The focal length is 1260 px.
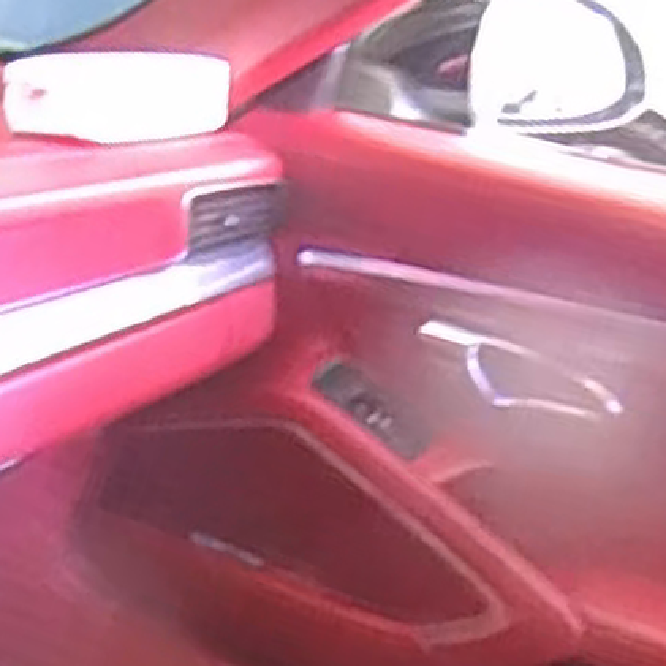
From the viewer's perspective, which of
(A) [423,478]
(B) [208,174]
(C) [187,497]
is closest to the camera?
(B) [208,174]

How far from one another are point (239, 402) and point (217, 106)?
0.868 ft

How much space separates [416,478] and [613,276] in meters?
0.230

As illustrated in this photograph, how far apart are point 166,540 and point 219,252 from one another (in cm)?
30.2

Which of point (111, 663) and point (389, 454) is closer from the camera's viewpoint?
point (389, 454)

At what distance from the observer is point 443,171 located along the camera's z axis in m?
1.040

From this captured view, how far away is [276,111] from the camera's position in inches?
39.45

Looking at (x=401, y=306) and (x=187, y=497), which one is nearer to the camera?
(x=401, y=306)

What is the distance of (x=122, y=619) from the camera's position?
1.160 meters

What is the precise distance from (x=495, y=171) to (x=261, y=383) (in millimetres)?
259

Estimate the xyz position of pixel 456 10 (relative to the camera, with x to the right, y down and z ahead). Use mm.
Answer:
(105, -277, 1097)

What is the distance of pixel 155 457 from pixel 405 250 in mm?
291

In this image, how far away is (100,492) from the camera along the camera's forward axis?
114.8cm

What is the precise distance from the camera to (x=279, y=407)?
105.3 cm

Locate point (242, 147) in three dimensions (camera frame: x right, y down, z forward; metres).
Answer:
(-0.069, -0.141, 0.954)

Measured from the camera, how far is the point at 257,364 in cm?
105.9

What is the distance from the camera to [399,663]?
111.4cm

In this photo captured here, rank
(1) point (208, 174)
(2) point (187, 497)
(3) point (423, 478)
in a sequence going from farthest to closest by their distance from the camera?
(2) point (187, 497)
(3) point (423, 478)
(1) point (208, 174)

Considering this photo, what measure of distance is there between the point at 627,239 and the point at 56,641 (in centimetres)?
63.2

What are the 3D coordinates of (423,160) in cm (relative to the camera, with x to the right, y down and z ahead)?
(7.3, -14.0, 103.7)

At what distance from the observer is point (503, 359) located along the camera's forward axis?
0.948 metres

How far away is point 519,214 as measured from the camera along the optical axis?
1.044 metres

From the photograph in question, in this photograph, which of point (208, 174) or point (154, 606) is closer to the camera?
point (208, 174)
